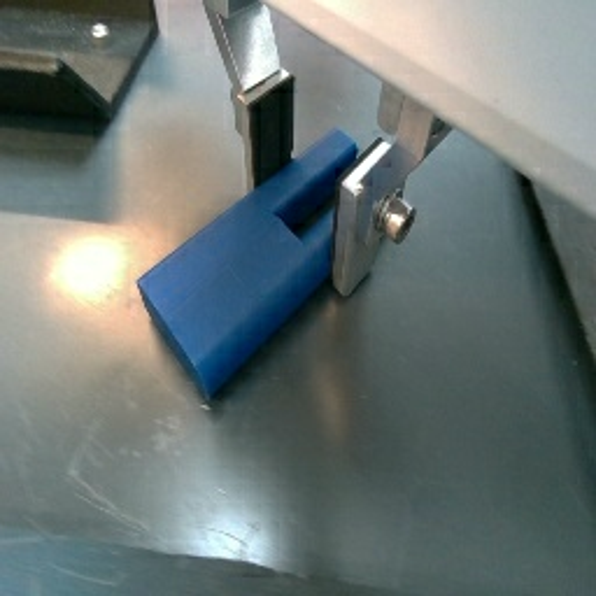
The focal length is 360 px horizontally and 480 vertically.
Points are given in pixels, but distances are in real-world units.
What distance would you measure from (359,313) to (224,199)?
72 millimetres

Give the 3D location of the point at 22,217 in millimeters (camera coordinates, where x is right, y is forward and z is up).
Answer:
(-115, 154, 26)

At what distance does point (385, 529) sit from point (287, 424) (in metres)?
0.036

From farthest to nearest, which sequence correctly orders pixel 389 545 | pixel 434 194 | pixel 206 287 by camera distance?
pixel 434 194
pixel 206 287
pixel 389 545

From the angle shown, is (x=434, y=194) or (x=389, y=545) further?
(x=434, y=194)

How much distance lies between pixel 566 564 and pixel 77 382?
153mm

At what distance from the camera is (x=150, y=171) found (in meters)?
0.170

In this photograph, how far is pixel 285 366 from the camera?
126mm

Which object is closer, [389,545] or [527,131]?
[527,131]

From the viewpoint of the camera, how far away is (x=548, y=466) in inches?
4.40

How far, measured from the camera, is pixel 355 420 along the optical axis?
0.385ft

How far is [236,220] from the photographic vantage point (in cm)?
14.3

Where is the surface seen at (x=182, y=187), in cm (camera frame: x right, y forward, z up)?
(-5.0, 16.6, 3.8)

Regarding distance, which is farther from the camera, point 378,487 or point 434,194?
point 434,194

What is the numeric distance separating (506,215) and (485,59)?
0.121 metres

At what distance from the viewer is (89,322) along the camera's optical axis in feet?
0.431

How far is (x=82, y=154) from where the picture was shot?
0.574 feet

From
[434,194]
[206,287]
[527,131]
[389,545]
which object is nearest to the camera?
[527,131]

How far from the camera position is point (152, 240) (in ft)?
0.493

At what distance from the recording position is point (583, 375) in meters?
0.127

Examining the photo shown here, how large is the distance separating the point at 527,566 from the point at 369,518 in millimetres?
44

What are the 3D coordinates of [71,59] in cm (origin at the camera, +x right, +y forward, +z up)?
(-12.3, 20.1, 10.0)

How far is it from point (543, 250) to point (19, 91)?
239 millimetres
